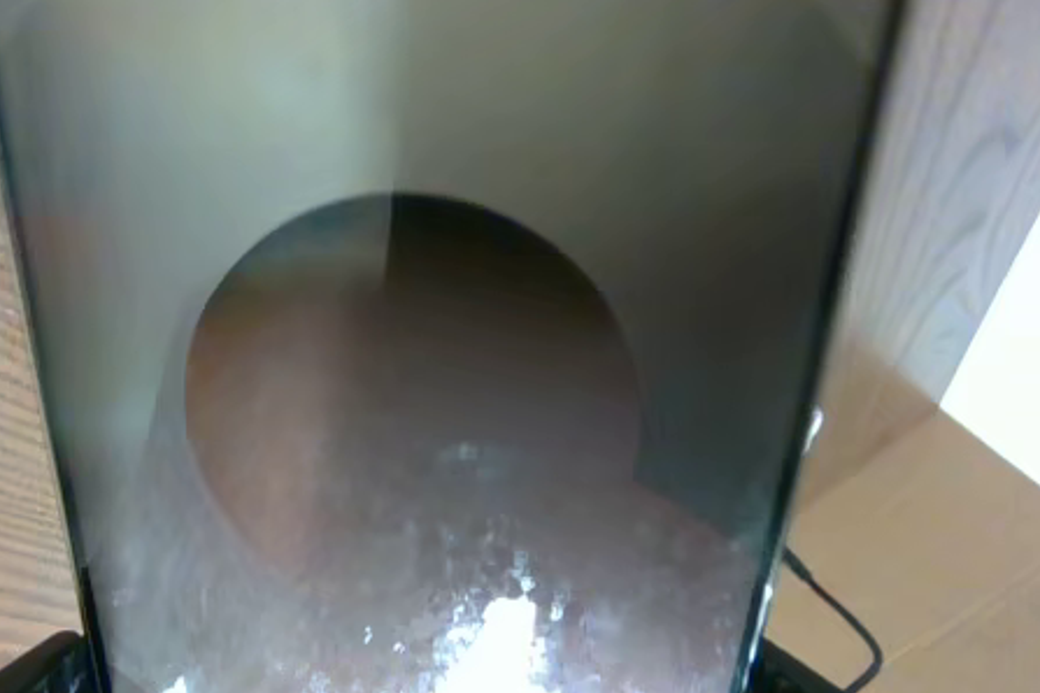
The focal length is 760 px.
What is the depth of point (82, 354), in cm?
7.6
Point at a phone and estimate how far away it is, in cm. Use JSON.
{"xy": [433, 229], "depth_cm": 7.1}
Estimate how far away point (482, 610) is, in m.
0.086
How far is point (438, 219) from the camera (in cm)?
7.1
